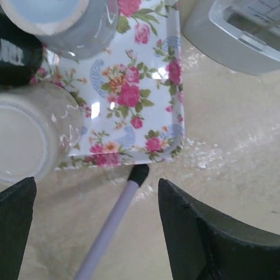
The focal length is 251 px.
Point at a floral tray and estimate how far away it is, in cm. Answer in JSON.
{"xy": [132, 98], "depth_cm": 27.0}
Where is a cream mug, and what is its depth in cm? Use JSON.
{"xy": [13, 131], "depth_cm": 20.4}
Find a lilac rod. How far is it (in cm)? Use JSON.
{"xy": [115, 210], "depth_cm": 25.6}
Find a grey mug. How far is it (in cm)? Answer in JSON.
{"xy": [52, 14], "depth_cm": 16.8}
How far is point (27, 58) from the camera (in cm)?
24.0
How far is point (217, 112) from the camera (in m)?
0.27
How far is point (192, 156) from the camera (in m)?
0.28
